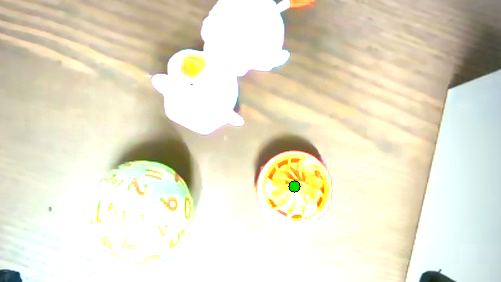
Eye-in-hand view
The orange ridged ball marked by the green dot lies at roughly 27.9 cm from the camera.
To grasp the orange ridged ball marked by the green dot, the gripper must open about 5.2 cm.
